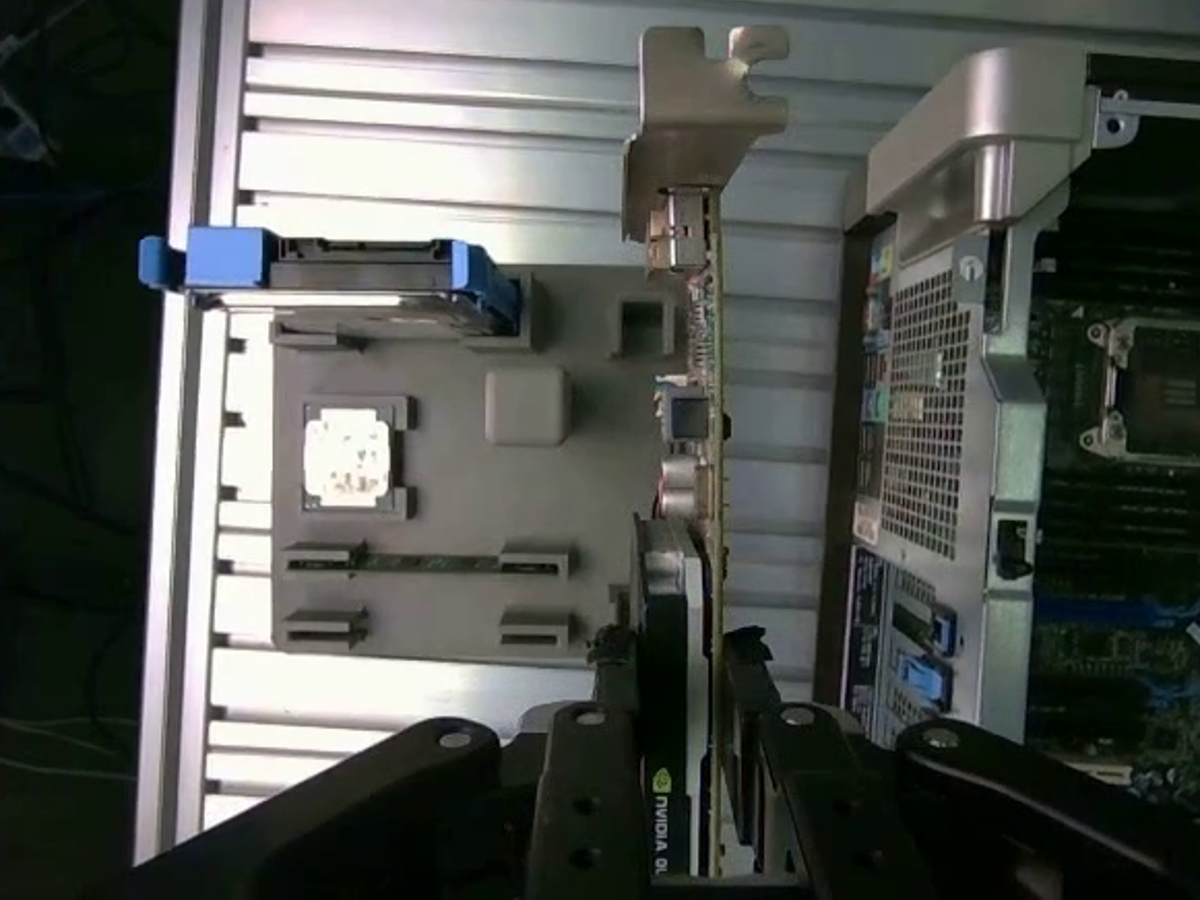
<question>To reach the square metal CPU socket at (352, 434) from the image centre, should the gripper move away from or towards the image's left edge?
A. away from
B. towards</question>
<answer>B</answer>
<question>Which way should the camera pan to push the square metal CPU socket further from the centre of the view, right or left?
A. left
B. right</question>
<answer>B</answer>
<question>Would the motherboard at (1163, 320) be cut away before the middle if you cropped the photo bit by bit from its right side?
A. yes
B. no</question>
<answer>A</answer>
